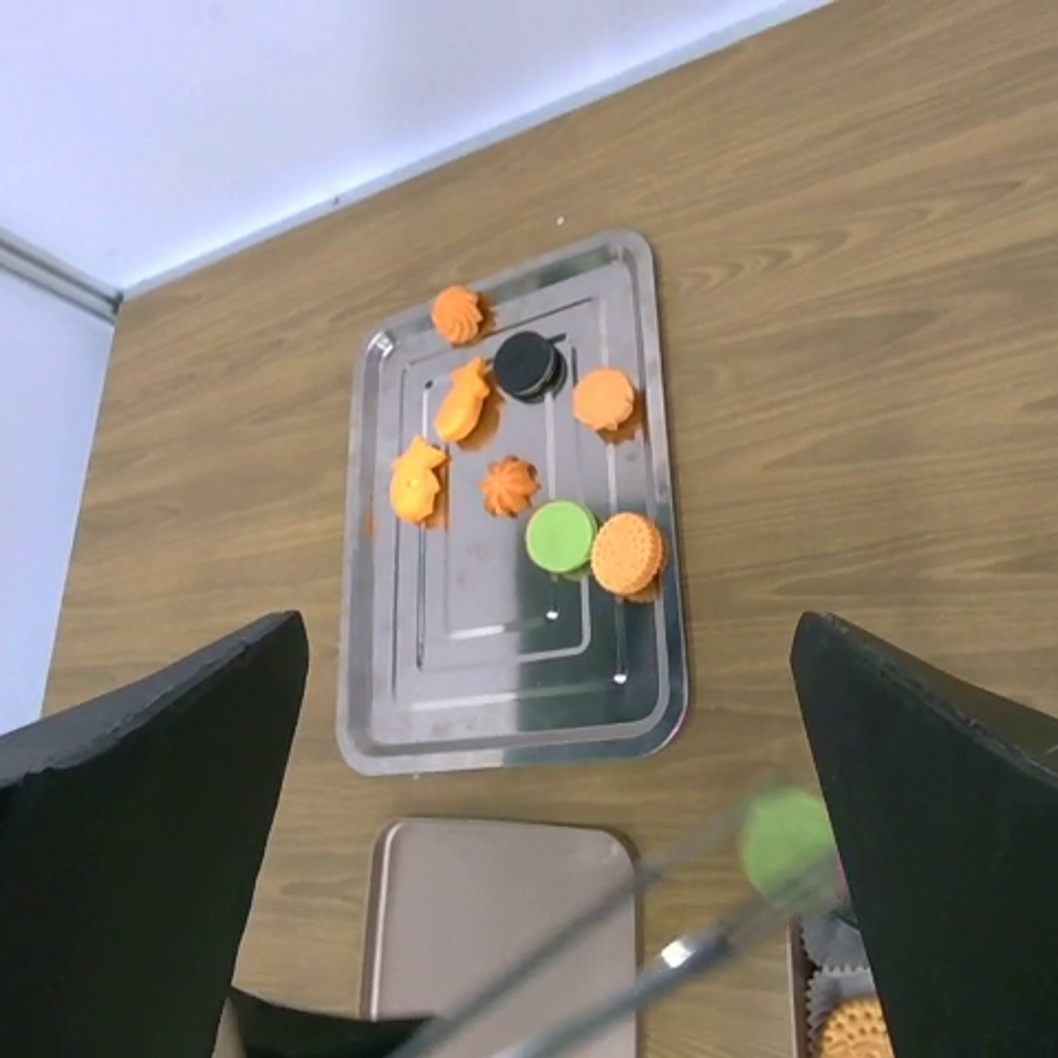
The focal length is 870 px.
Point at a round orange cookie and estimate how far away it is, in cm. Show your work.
Pixel: (629, 552)
Endpoints: (620, 593), (635, 515)
Size in the image = sqrt((635 - 620)**2 + (593 - 515)**2) = 79 px
True size ~ 4.6 cm
Distance = focal length * true size / size in the image = 870 * 4.6 / 79 = 50.7 cm
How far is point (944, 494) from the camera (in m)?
0.436
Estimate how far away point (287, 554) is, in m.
0.682
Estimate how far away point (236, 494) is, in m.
0.736
